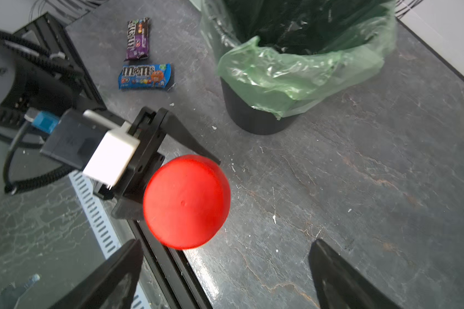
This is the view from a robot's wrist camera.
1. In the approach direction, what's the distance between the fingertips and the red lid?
Estimated 4.6cm.
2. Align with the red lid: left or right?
Left for the red lid.
